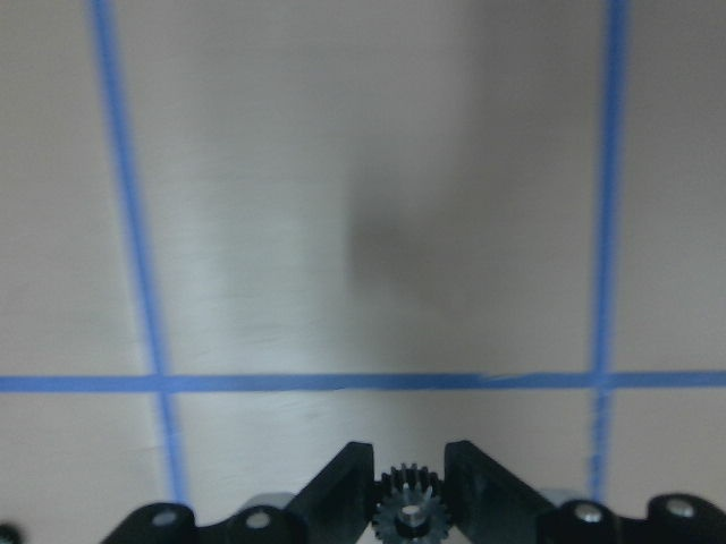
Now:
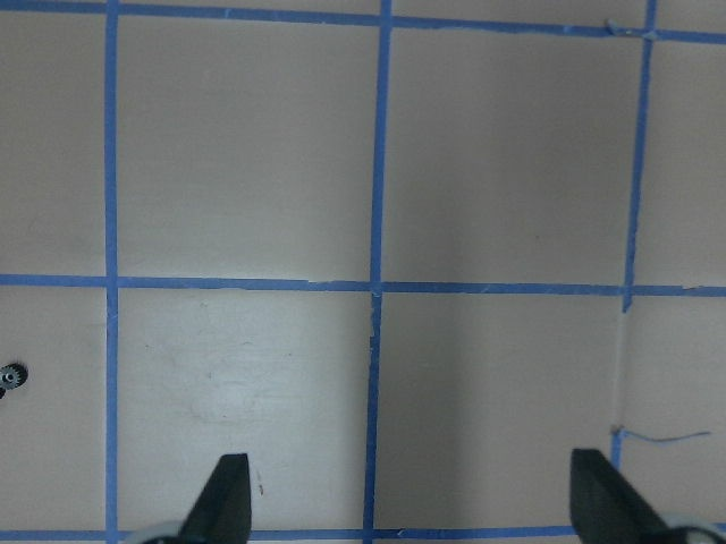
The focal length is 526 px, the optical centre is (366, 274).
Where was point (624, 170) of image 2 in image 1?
out of view
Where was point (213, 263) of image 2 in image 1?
[323, 349]
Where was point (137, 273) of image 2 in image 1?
[199, 370]
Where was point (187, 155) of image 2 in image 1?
[265, 167]
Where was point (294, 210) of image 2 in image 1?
[460, 253]
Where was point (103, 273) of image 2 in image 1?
[143, 372]
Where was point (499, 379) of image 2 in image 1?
out of view
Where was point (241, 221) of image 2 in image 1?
[366, 278]
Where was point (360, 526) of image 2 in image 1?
out of view
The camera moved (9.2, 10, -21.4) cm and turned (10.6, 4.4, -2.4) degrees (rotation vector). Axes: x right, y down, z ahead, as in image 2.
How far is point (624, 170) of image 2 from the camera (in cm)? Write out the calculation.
In image 1: out of view, so can't triangulate
Depth: about 49.6 cm
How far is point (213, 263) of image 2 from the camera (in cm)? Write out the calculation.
In image 1: (323, 349)
Lens distortion: small
Corrected for the turn = (323, 349) rotated by (-10.6, -4.4, 2.4) degrees = (274, 451)
Disparity in y = 451 - 263 = 188 px
Pixels from centre = 451 - 274 = 177 px
Depth = (focal length * move down - pixels from centre * move ahead) / disparity = (526 * 10 - 177 * (-21.4)) / 188 = (5260 - (-3787.8)) / 188 = 9047.8 / 188 = 48.1 cm
